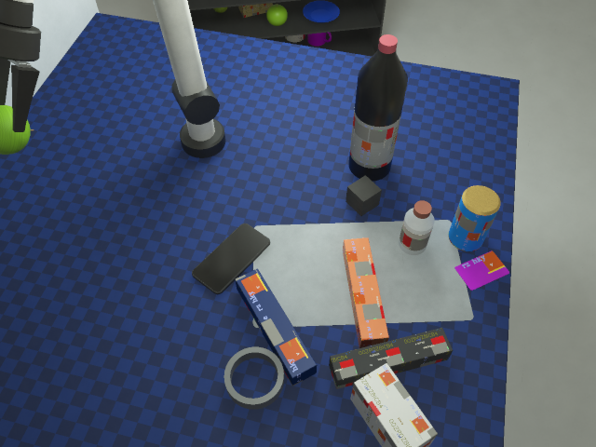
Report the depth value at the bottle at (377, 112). ~103.3 cm
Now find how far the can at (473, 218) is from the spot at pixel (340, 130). ~39.2 cm
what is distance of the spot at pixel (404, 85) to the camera ~100.8 cm
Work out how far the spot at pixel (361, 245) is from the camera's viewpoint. ~105.0 cm
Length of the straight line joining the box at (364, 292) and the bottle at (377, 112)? ~32.0 cm
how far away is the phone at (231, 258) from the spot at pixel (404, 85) ~43.7 cm
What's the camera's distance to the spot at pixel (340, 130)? ~127.1 cm
